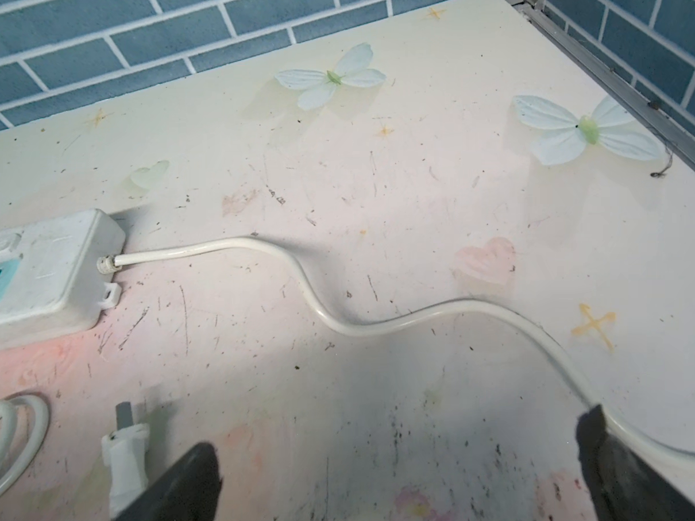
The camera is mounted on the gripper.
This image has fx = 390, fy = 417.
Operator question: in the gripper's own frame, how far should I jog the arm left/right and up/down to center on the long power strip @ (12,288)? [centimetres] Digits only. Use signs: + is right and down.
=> [-24.2, 4.9]
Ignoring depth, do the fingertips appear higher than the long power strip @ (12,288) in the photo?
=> no
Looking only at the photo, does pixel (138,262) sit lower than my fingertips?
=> no
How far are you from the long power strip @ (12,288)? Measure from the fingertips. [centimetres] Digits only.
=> 28.3
